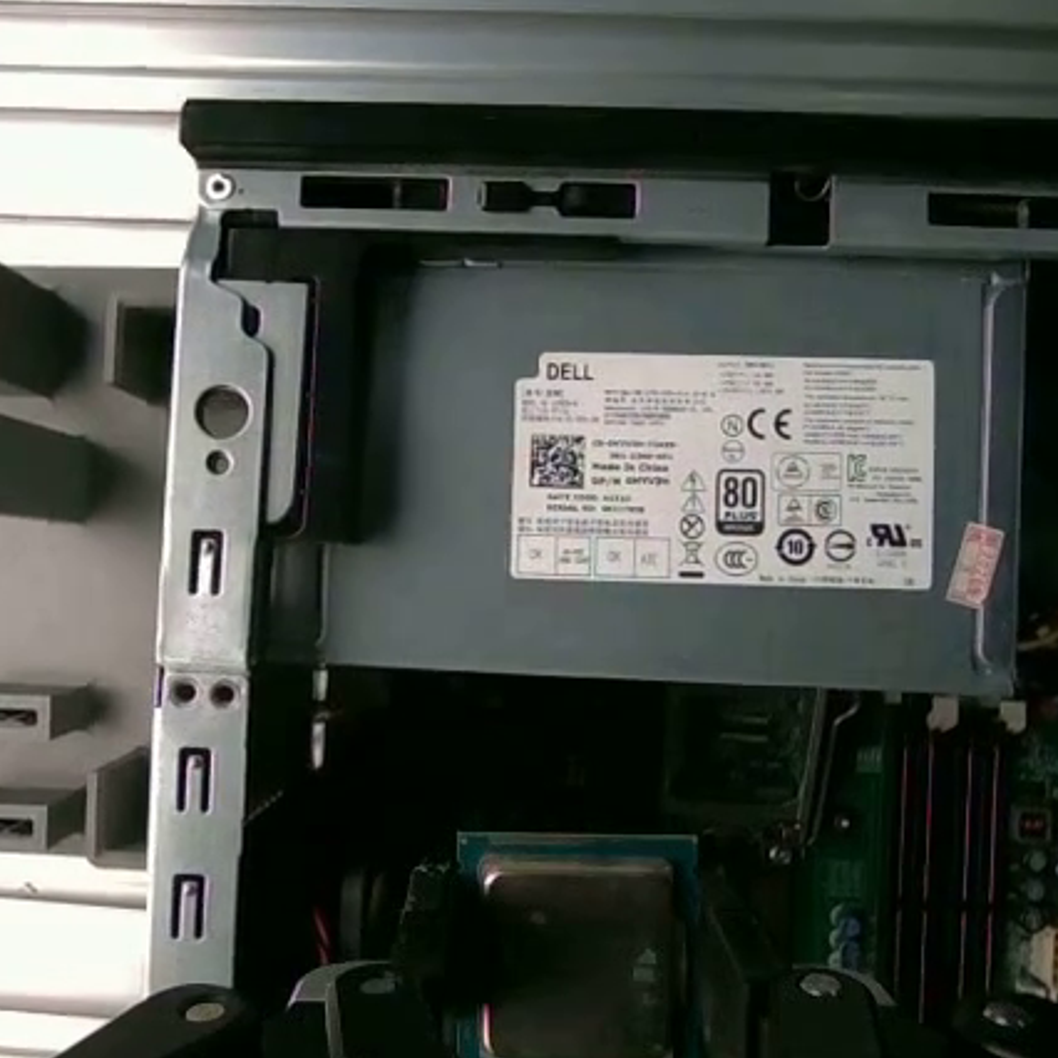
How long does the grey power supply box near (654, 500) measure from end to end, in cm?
12.0 cm
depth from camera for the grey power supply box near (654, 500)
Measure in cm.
18.3 cm
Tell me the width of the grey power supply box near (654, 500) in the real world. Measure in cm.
7.9 cm
